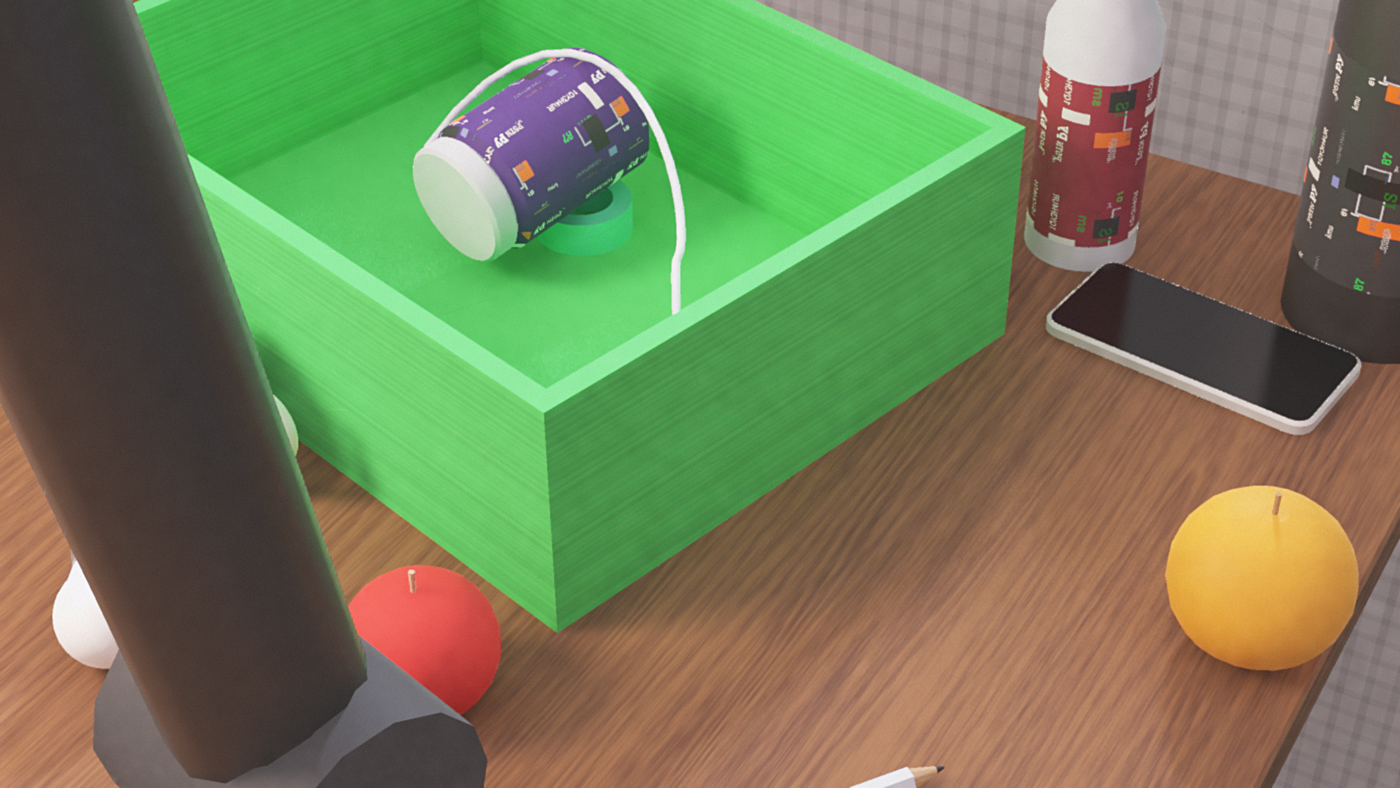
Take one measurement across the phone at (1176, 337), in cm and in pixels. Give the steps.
Actual span ≈ 14.4 cm
Endpoints: (1068, 295), (1337, 400)
Apparent span = √((1337 - 1068)² + (400 - 295)²) = 289 px
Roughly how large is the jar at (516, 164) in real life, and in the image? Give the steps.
Actual span ≈ 11.9 cm
Endpoints: (432, 221), (627, 90)
Apparent span = √((627 - 432)² + (221 - 90)²) = 235 px
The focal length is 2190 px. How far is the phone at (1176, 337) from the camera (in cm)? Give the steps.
Distance from the camera = focal length · actual span / apparent span = 2190 · 14.4 / 289 = 109.1 cm
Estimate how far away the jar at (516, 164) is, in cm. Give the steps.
Distance from the camera = focal length · actual span / apparent span = 2190 · 11.9 / 235 = 110.9 cm
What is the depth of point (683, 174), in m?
1.206
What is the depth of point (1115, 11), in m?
1.052
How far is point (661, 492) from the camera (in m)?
0.938
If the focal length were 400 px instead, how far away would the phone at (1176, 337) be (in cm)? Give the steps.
Distance from the camera = focal length · actual span / apparent span = 400 · 14.4 / 289 = 19.9 cm
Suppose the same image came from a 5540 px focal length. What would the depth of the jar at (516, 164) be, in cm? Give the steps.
Distance from the camera = focal length · actual span / apparent span = 5540 · 11.9 / 235 = 280.5 cm
